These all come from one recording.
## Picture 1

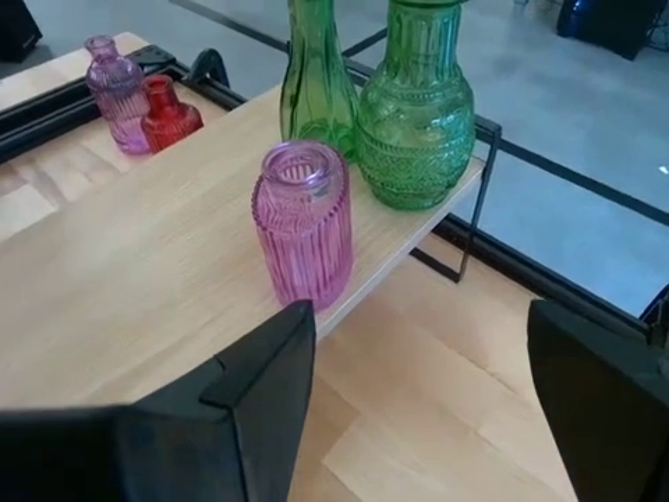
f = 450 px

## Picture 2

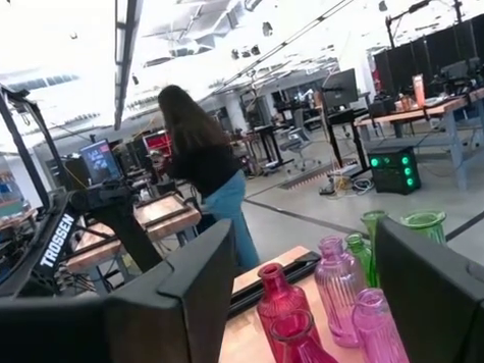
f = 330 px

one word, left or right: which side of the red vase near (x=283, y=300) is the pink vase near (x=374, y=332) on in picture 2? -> Right.
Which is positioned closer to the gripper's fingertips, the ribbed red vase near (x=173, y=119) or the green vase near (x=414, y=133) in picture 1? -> The green vase.
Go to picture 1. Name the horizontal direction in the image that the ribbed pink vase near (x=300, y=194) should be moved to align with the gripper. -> Right.
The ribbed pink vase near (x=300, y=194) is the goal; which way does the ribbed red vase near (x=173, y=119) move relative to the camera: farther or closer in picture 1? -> Closer.
